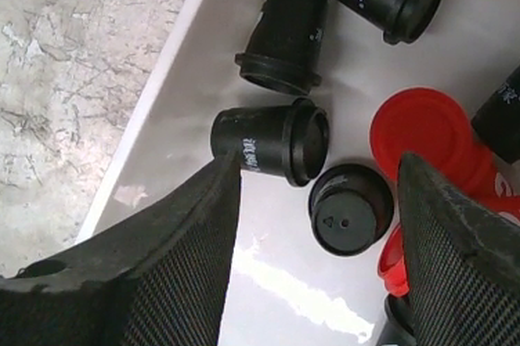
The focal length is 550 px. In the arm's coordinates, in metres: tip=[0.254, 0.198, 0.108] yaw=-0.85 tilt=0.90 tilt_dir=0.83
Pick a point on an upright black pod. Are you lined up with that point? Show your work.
Upright black pod: pixel (351, 209)
Where the gripper would land if lowered straight down: (345, 146)
Gap right in the picture ≈ 0.007 m
Gap up in the picture ≈ -0.019 m
Picture right, in the arm's axes = (cos(yaw), sin(yaw)) = (cos(-0.85), sin(-0.85)) = (0.660, -0.751)
Picture up, in the arm's axes = (-sin(yaw), cos(yaw)) = (0.751, 0.660)
Move = gap right × picture right + gap up × picture up = 0.007 × (0.660, -0.751) + (-0.019) × (0.751, 0.660) = (-0.010, -0.018) m
Goal = tip + move = (0.254, 0.198) + (-0.010, -0.018) = (0.244, 0.180) m
Distance to move = √((-0.010)² + (-0.018)²) = 0.021 m
Lined up (within 0.02 m)? 0.021 ≥ 0.02, so no
